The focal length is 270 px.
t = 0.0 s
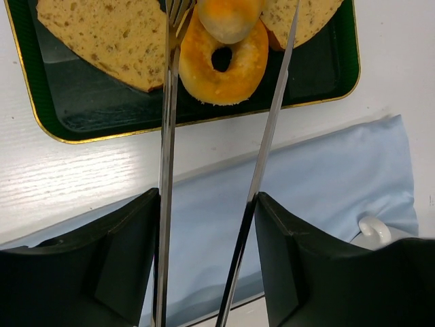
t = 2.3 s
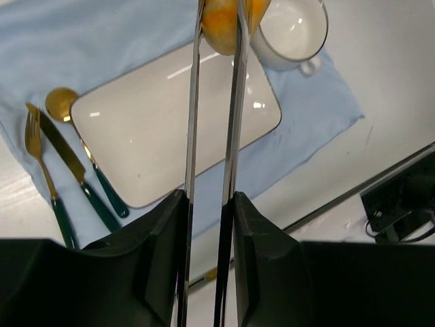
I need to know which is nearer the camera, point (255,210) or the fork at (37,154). point (255,210)
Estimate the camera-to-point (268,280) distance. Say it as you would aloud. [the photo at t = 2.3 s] five centimetres
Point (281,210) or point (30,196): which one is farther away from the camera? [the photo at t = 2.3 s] point (281,210)
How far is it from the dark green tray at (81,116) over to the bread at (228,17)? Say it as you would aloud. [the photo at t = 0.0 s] sixteen centimetres
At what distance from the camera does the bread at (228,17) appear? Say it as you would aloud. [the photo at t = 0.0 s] eighteen centimetres
